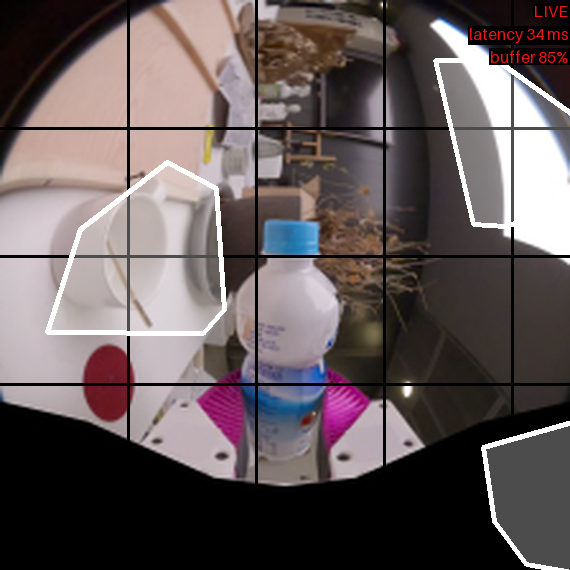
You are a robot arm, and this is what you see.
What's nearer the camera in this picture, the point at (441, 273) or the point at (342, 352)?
point at (441, 273)
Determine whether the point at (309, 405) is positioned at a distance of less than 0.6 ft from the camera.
yes
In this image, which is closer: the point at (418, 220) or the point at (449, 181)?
point at (449, 181)
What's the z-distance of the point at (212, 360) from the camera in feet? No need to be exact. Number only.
9
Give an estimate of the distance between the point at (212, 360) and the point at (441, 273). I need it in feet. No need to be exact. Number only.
10
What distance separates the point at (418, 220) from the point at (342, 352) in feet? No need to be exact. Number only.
7
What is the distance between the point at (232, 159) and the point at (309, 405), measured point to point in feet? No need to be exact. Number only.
2
